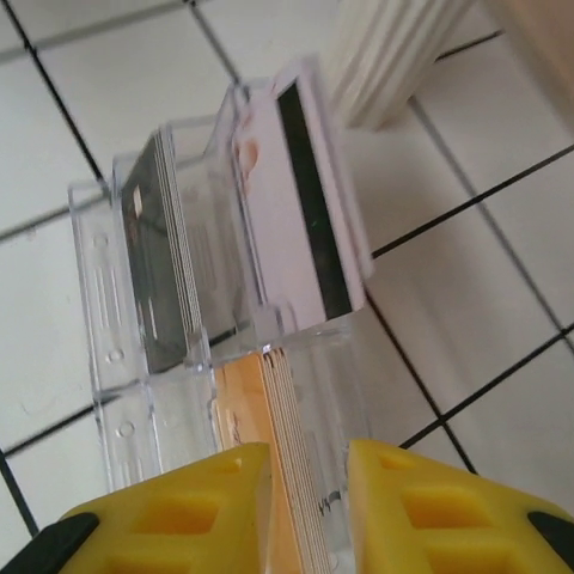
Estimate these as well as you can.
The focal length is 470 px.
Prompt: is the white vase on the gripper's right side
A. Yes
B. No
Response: A. Yes

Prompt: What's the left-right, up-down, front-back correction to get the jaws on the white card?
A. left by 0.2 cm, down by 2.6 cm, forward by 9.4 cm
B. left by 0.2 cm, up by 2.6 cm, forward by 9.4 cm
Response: B. left by 0.2 cm, up by 2.6 cm, forward by 9.4 cm

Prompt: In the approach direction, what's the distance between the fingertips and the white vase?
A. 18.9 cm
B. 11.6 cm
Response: A. 18.9 cm

